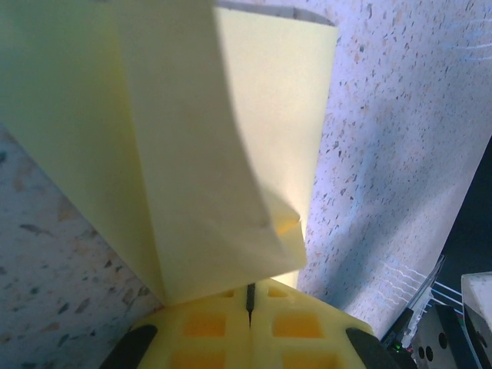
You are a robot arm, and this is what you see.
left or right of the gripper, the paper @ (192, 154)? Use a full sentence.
To bring the tool in line with the paper @ (192, 154), nudge it left.

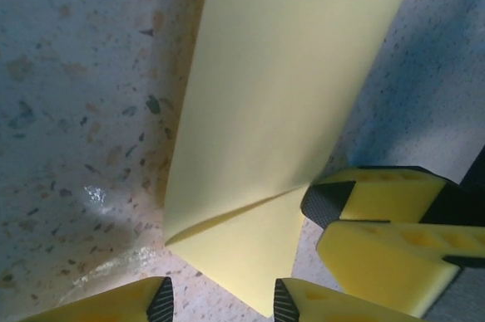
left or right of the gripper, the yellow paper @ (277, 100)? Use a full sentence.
To bring the tool in line with the yellow paper @ (277, 100), nudge it right.

